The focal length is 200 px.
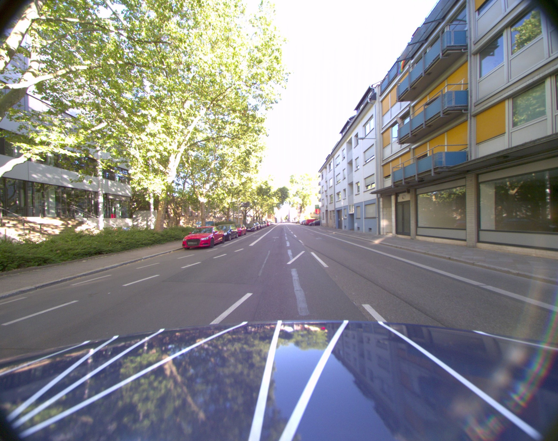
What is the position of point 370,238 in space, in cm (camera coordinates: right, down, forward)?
(739, 129, 1603)

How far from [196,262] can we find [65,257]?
517 centimetres

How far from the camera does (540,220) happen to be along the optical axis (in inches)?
499

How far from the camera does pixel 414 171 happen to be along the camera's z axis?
10.7m

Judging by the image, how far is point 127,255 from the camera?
1064 cm

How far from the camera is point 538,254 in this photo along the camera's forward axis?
6.71m

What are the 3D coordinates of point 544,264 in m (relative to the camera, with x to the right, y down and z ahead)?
(8.49, 1.34, 6.29)

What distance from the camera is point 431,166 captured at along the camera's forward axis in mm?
9440

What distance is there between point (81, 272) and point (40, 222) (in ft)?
39.1

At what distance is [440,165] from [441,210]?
17.0 ft

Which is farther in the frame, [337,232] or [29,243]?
[337,232]

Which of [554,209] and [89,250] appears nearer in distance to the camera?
[89,250]

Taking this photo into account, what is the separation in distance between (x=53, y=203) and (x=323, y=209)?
38.8 meters

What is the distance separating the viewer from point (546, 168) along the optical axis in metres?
6.50

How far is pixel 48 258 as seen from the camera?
766 centimetres

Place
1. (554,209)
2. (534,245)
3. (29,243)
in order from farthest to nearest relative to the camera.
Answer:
1. (554,209)
2. (29,243)
3. (534,245)

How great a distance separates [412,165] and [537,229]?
10.2 m

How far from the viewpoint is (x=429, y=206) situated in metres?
12.8

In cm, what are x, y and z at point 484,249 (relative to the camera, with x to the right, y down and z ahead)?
(889, 115, 852)

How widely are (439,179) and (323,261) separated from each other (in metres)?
8.13

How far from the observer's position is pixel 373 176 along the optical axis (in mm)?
18670

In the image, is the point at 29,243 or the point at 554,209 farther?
the point at 554,209

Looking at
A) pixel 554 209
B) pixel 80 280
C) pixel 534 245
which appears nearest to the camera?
pixel 80 280
